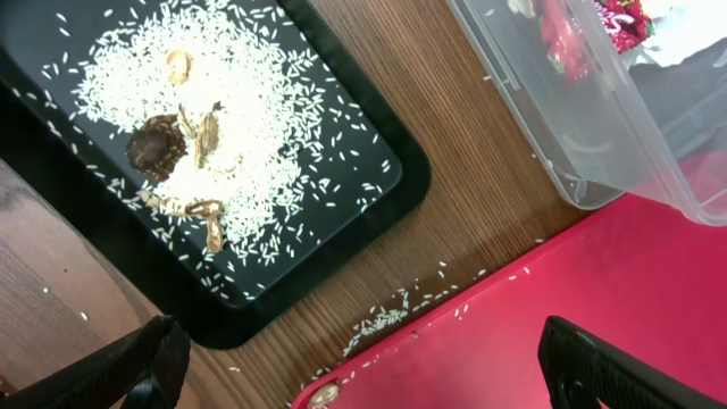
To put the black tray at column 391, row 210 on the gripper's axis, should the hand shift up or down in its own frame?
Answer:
You'd move down.
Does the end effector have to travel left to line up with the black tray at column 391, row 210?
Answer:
No.
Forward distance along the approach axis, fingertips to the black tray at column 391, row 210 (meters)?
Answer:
The black tray at column 391, row 210: 0.164 meters.
